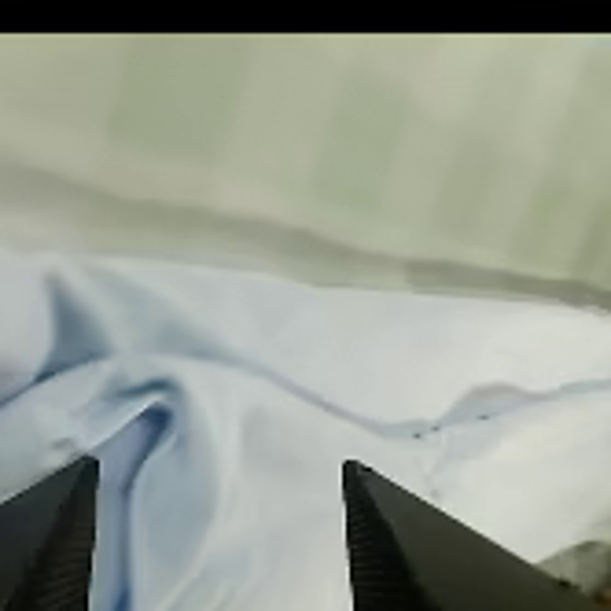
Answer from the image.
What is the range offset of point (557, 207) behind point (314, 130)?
144 mm more distance.
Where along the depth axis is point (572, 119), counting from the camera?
I'd estimate 380 mm.
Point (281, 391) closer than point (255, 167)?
no
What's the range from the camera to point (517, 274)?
Point (517, 274) sits about 394 mm away.
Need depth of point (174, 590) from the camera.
I'd say 283 mm.
